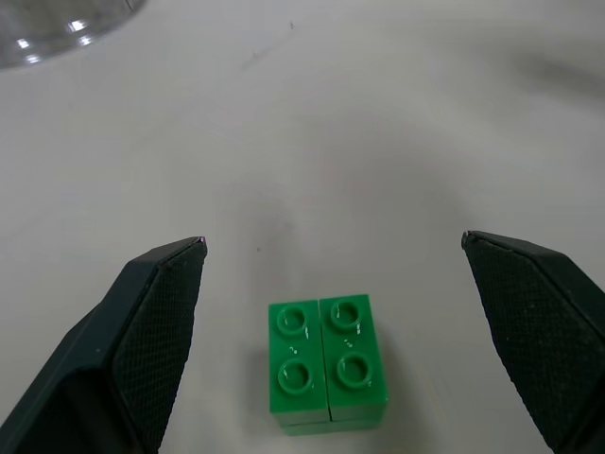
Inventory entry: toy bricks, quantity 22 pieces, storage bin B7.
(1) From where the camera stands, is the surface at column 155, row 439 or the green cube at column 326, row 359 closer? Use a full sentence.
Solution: Comparing the surface at column 155, row 439 and the green cube at column 326, row 359, the smaller distance from the camera belongs to the surface at column 155, row 439.
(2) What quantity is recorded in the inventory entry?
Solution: The recorded quantity is 22 pieces.
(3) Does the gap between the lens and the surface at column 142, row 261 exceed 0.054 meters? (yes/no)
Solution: yes
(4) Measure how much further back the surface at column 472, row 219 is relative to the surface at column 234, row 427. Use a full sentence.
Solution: The distance from the camera to the surface at column 472, row 219 exceeds that to the surface at column 234, row 427 by 0.041 meters.
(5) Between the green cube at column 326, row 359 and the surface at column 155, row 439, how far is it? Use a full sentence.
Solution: Between the surface at column 155, row 439 and the green cube at column 326, row 359, the distance is 0.056 meters.
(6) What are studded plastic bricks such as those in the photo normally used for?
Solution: They are normally joined together to build toy structures and models.
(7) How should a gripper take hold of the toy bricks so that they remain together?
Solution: Gently, by opposite sides
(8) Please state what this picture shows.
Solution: Two dark gripper fingers frame green studded toy bricks placed side by side on a pale surface, with part of a shiny, rounded object at the upper left.
